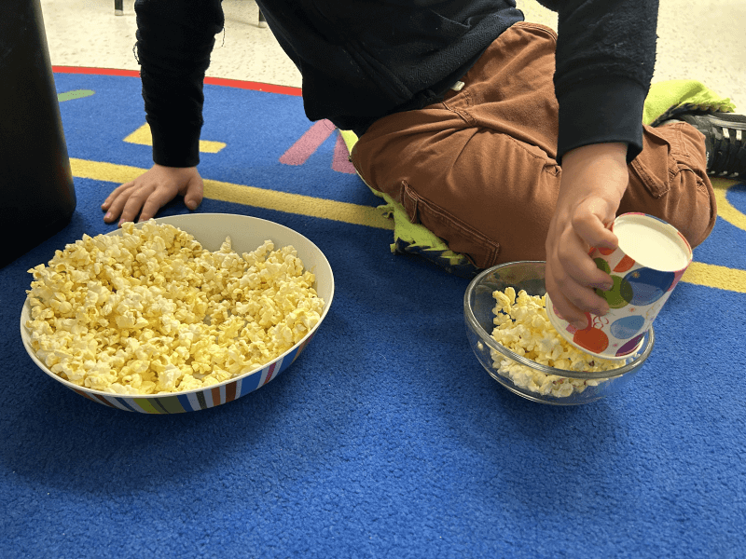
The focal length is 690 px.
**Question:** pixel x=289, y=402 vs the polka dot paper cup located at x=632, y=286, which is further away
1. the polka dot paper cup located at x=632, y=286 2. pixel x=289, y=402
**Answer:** 2

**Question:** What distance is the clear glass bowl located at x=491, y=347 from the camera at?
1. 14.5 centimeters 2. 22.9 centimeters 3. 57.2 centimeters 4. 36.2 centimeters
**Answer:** 3

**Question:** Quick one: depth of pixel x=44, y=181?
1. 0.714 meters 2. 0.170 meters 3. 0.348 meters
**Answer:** 1

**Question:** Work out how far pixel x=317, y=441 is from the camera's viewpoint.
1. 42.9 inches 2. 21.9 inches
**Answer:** 2

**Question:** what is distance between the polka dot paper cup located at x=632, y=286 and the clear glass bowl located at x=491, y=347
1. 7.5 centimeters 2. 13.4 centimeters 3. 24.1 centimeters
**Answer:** 2

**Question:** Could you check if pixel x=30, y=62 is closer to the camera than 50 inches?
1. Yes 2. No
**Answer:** 1

